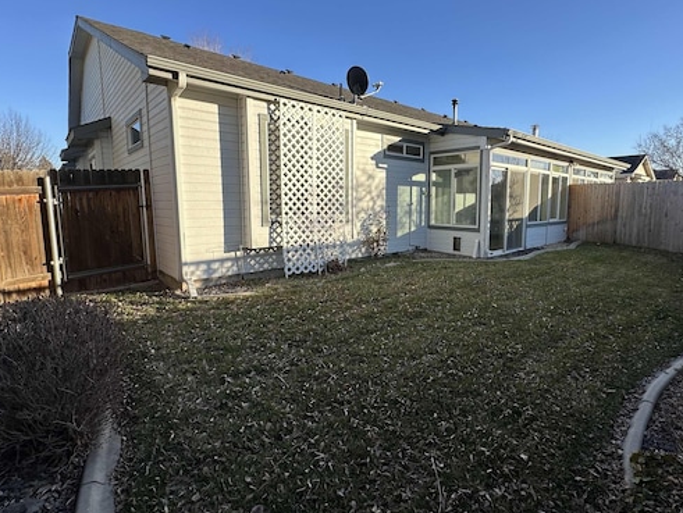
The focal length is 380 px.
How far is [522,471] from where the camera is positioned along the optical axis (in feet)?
7.49

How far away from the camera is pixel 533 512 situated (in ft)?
6.62

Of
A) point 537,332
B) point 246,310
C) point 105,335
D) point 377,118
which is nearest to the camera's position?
point 105,335

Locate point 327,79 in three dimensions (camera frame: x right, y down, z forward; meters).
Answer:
(-0.44, -6.27, 13.32)

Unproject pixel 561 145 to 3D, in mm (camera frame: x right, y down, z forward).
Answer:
(7070, -3584, 11386)

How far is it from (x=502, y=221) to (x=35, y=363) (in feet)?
33.8

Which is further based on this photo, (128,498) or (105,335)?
(105,335)

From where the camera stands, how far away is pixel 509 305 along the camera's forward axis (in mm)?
5512

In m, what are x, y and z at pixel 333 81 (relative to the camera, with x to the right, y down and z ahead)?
(-0.24, -6.09, 13.02)

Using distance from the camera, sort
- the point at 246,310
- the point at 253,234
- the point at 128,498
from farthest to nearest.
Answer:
the point at 253,234 → the point at 246,310 → the point at 128,498

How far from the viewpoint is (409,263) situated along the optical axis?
8.96m

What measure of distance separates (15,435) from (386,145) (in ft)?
28.6

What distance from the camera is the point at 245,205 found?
7355 millimetres

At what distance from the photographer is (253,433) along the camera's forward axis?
2.78 meters

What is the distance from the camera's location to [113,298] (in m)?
6.63

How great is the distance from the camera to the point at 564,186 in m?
12.9

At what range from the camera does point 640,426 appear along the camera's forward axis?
2734 mm

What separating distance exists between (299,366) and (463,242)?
24.8 ft

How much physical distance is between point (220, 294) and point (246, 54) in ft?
63.9

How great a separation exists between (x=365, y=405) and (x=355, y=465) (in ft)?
2.16

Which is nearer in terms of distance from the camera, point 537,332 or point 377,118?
point 537,332

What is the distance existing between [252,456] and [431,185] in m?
9.50

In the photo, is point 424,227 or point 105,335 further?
point 424,227
